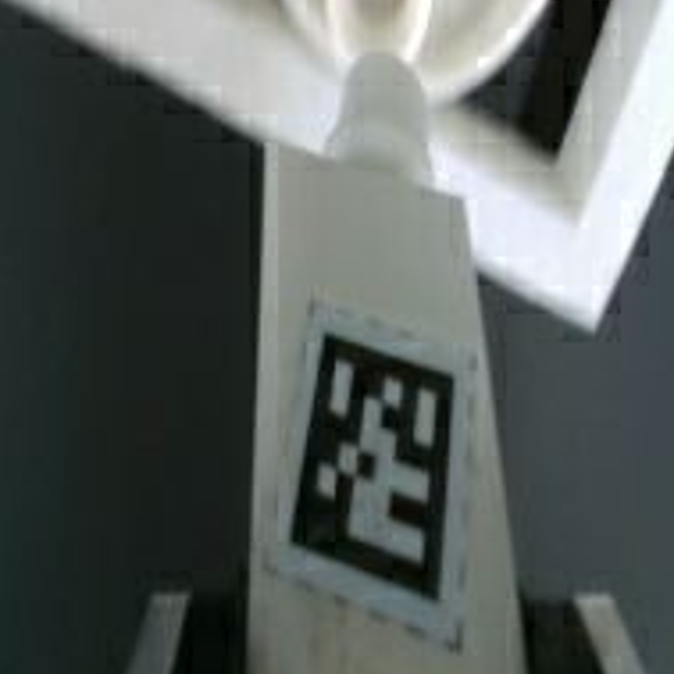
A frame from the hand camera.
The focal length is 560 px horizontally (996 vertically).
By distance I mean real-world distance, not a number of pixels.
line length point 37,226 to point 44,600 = 13.7 cm.
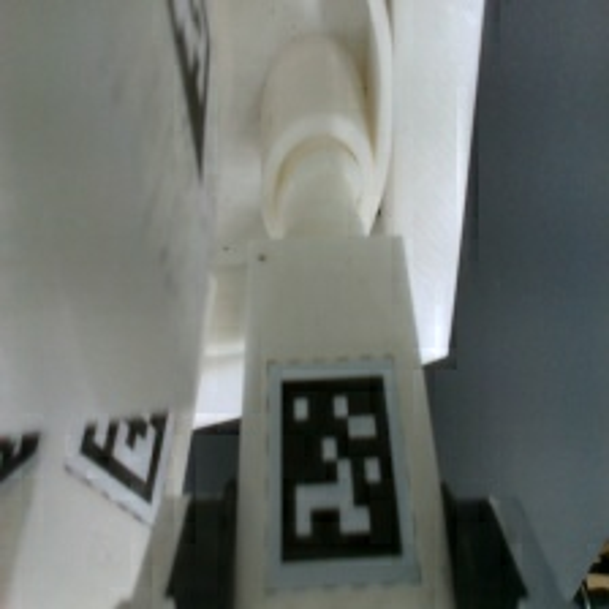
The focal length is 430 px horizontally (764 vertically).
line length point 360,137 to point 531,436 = 20.8 cm.
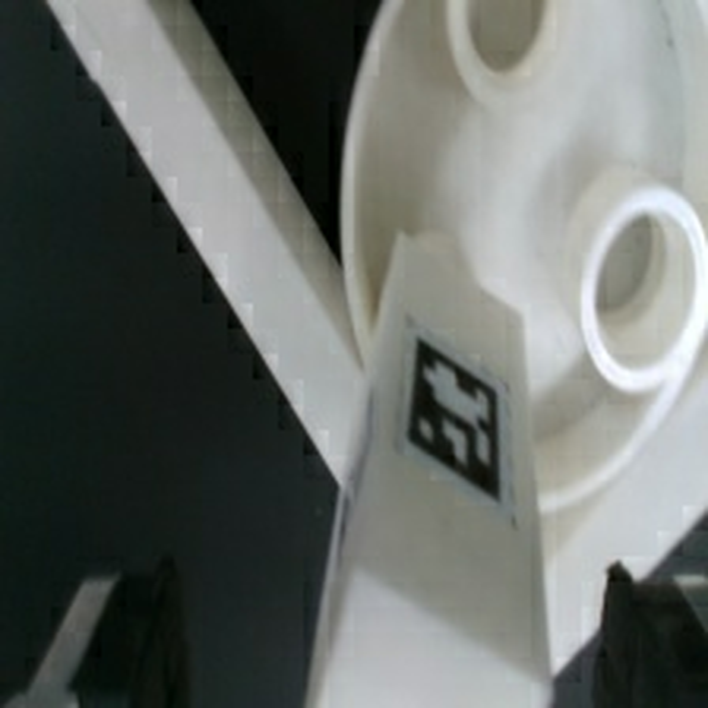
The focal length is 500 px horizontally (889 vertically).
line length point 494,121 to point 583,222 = 3.1 cm.
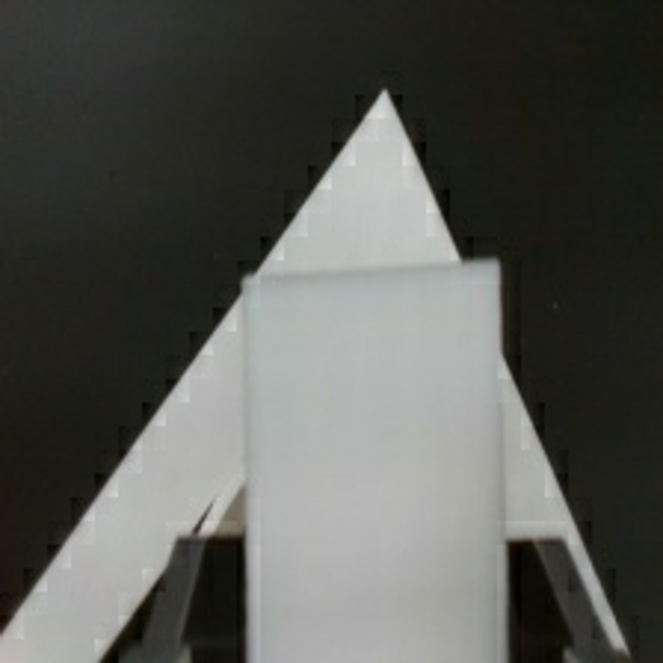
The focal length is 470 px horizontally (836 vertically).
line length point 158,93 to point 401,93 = 7.9 cm.
